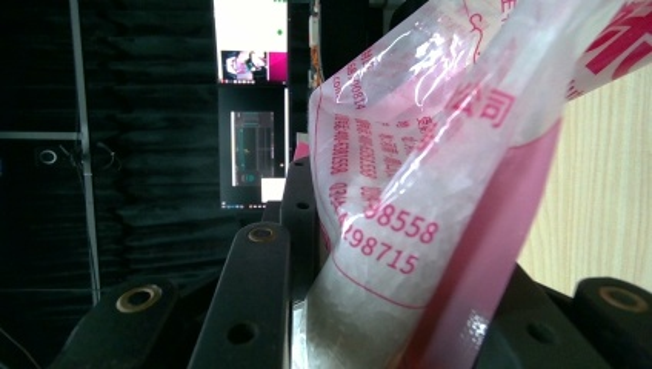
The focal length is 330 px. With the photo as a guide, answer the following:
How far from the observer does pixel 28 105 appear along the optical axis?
2.24 meters

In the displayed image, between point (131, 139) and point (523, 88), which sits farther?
point (131, 139)

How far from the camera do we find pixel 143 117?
226.8 centimetres

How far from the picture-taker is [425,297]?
60 mm

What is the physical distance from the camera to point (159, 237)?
7.799 feet

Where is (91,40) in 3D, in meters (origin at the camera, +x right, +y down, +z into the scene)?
(-1.563, -0.962, 2.207)

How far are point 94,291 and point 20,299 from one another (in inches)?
21.02

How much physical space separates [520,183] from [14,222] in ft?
10.51

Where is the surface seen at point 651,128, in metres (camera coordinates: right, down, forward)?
(0.204, -0.035, 0.208)

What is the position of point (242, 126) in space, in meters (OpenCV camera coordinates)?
(-0.489, -0.339, 1.950)

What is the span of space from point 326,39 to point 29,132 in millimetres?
2259

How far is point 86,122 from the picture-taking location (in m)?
2.26

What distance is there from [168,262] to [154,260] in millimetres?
100

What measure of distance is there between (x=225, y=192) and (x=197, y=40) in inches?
41.63

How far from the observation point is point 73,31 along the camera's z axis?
7.179 ft

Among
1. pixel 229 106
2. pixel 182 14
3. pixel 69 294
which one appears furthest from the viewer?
pixel 69 294

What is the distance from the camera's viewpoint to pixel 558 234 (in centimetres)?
28.1

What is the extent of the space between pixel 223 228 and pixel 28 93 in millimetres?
1584

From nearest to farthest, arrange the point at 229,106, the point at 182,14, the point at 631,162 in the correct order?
the point at 631,162 < the point at 229,106 < the point at 182,14

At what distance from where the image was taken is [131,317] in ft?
0.18

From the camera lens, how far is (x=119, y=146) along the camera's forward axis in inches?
90.24

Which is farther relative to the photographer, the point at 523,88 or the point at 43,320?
the point at 43,320

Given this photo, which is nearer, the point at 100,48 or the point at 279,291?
the point at 279,291
